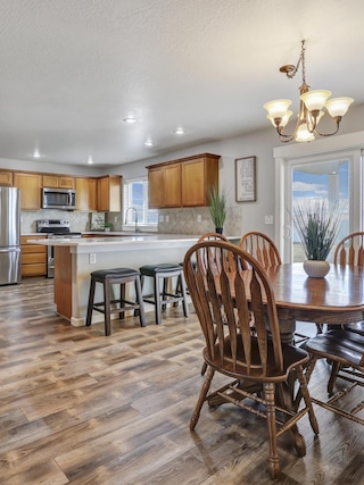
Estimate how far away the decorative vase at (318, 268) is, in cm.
216.8
